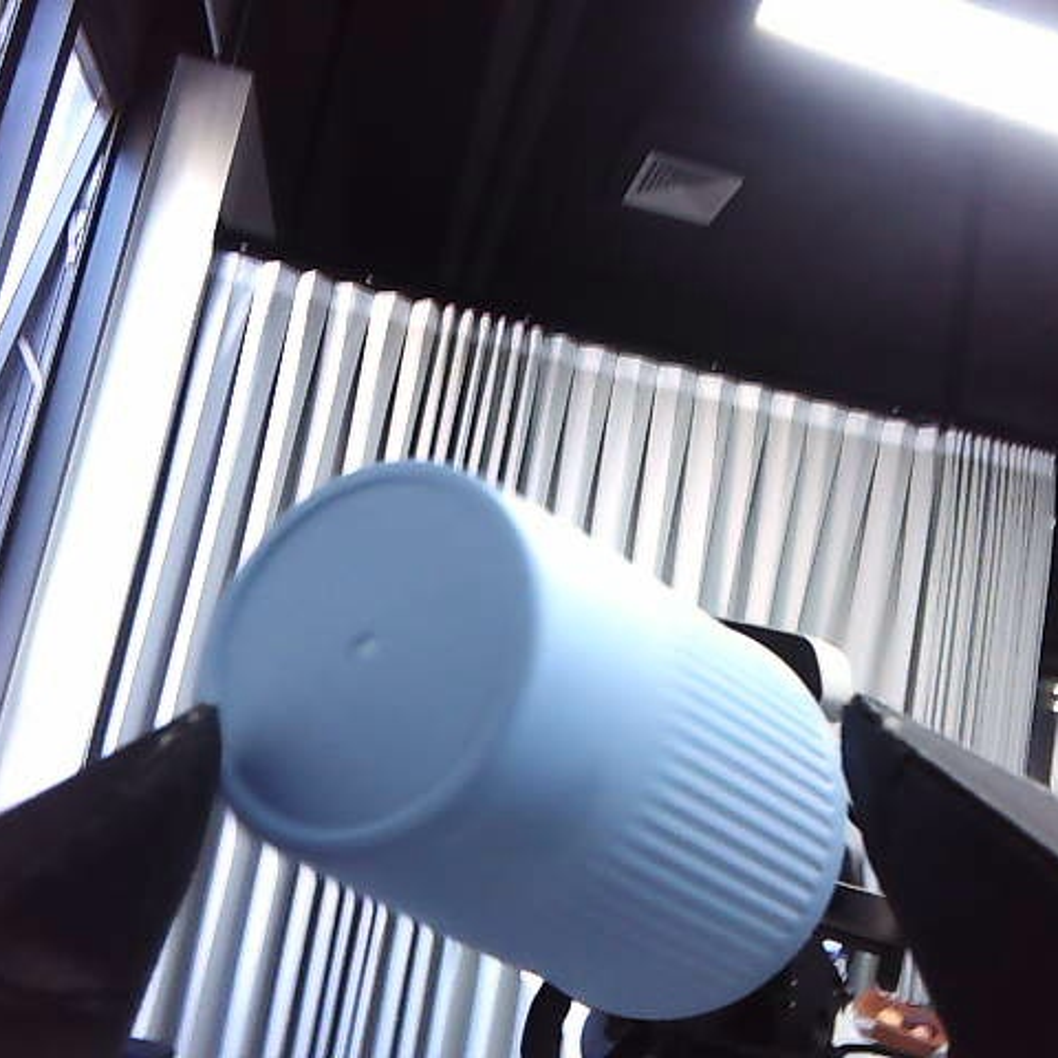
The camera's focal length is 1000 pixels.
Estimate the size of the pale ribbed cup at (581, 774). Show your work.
True span ~ 9.5 cm
Opposite edges: (232, 580), (825, 910)
Span in pixels = sqrt((825 - 232)**2 + (910 - 580)**2) = 679 px
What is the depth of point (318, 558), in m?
0.135
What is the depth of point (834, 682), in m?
0.294
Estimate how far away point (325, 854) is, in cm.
12.0
